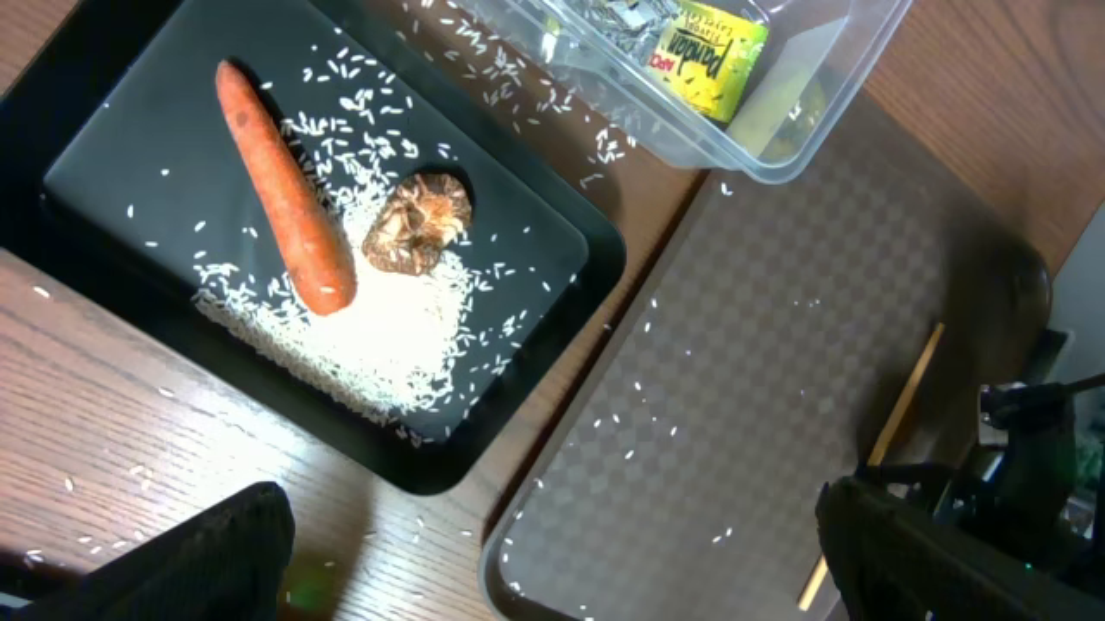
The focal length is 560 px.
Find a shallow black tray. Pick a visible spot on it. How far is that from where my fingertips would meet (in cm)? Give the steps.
Where the fingertips would meet: at (551, 509), depth ~ 9.5 cm
Shallow black tray: at (109, 109), depth ~ 27.8 cm
Ahead = object depth - fingertip depth = 27.8 - 9.5 = 18.3 cm
Right of the fingertips ~ -22.3 cm
Down from the fingertips ~ -13.5 cm
Distance = sqrt(ahead**2 + right**2 + down**2) = sqrt(18.3**2 + (-22.3)**2 + (-13.5)**2) = 31.9 cm
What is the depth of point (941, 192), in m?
0.393
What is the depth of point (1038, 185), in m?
0.417
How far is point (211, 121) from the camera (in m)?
0.289
